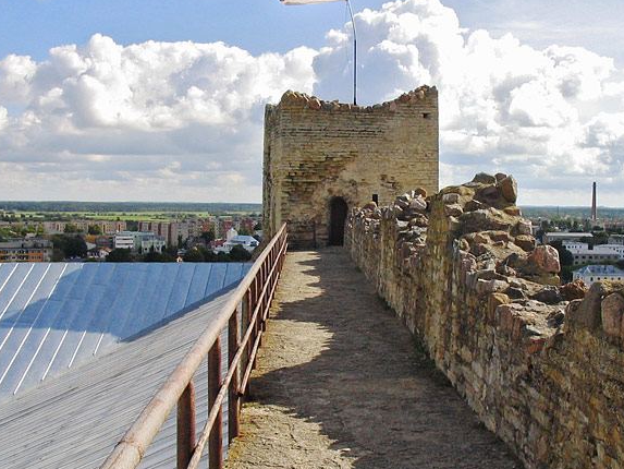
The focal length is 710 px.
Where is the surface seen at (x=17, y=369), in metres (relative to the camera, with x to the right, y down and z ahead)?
(-4.18, 1.91, 10.08)

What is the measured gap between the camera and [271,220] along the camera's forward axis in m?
22.6

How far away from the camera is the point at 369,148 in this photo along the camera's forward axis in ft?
68.3

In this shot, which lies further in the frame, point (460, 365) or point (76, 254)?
point (76, 254)

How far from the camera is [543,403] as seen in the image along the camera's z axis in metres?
3.87

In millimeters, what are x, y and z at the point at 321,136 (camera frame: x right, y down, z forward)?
(288, -2842, 20665)

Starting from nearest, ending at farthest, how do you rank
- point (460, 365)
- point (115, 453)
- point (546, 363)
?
point (115, 453) → point (546, 363) → point (460, 365)

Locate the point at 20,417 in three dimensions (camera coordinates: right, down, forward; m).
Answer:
(-3.10, 1.94, 7.53)

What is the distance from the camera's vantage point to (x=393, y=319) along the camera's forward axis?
28.5 feet

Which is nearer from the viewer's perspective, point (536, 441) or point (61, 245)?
point (536, 441)

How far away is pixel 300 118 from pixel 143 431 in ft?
62.3

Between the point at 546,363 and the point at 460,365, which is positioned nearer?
the point at 546,363

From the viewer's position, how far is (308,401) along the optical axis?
532cm

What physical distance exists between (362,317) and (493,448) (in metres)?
4.44

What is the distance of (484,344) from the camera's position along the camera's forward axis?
16.3ft

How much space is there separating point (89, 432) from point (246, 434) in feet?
4.91

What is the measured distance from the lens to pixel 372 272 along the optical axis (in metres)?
11.7

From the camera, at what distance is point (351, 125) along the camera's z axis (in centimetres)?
2069

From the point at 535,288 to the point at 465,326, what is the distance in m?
0.64

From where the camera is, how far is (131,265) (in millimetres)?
13861

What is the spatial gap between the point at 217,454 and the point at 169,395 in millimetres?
1370

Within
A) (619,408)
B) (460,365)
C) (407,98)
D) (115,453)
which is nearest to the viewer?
(115,453)

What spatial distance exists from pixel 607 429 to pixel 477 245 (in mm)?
3029
